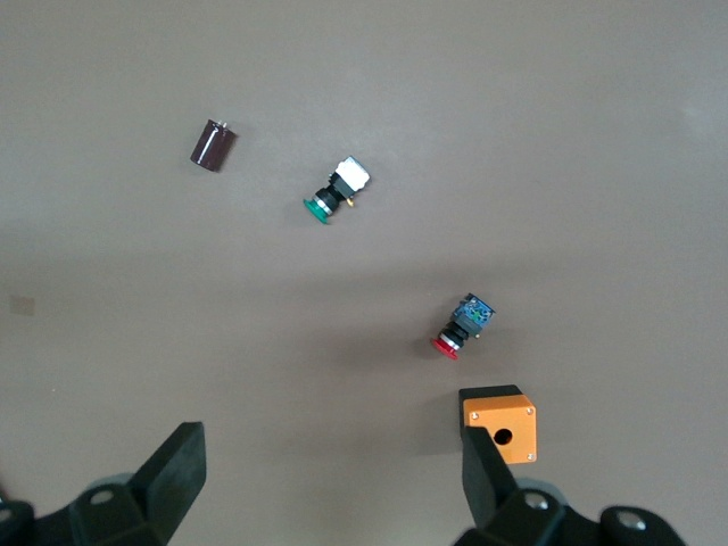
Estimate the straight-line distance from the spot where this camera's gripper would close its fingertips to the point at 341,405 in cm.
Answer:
42.4

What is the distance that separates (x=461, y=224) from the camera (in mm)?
532

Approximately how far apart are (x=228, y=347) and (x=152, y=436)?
0.164m

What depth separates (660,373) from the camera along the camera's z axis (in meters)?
0.564

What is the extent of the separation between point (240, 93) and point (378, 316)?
1.018 feet

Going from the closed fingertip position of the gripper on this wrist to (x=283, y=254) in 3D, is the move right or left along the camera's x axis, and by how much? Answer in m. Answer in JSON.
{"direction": "left", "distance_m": 0.091}

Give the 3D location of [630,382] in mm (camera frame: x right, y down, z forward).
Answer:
(342, 140, 566)

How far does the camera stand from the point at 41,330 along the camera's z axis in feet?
1.820

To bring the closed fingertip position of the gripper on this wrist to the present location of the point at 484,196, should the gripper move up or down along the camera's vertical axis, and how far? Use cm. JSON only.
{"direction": "up", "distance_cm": 15.4}

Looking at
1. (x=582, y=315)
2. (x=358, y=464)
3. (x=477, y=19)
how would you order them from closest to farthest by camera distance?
1. (x=477, y=19)
2. (x=582, y=315)
3. (x=358, y=464)

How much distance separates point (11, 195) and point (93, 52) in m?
0.198

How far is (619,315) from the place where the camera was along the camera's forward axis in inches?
21.70

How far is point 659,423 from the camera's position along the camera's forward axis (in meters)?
0.575

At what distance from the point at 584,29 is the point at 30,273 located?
0.723m

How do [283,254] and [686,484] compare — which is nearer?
[283,254]

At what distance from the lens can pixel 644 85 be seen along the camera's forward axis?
19.87 inches

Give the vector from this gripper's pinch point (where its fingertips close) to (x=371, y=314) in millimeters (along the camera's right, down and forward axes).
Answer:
(16, -10, 388)

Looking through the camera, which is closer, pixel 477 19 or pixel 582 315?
pixel 477 19

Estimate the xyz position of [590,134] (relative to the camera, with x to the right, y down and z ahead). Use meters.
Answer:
(0.264, -0.165, 0.514)

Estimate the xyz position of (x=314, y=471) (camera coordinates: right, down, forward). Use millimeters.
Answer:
(-70, 264, 588)

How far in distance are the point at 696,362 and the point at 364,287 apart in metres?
0.439

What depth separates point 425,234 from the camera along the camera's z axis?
0.534 metres

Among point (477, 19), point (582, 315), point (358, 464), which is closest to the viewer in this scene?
point (477, 19)

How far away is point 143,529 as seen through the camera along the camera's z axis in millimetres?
89

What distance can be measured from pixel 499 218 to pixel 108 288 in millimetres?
490

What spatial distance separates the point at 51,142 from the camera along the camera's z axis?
515 mm
